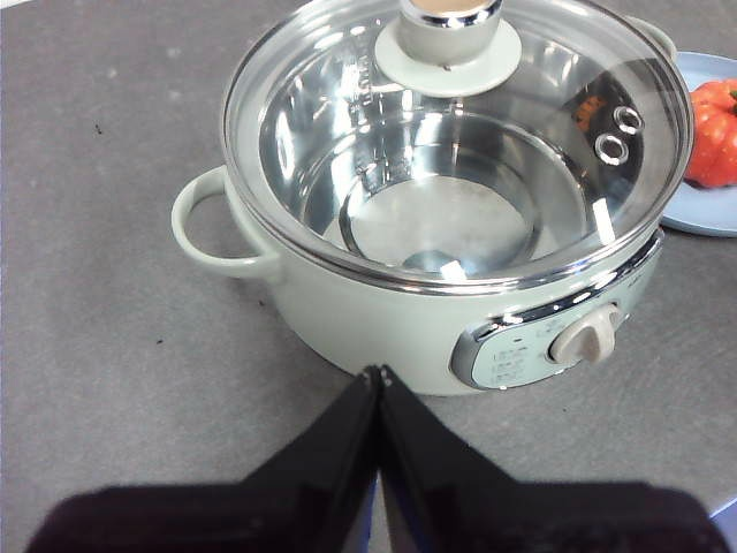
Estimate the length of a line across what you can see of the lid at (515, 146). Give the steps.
Physical size ~ 23.2 cm
Edges: (225, 146), (691, 146)
Apparent size = 691 - 225 = 466 px
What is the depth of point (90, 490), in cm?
31.6
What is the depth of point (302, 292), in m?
0.27
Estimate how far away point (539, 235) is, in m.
0.34
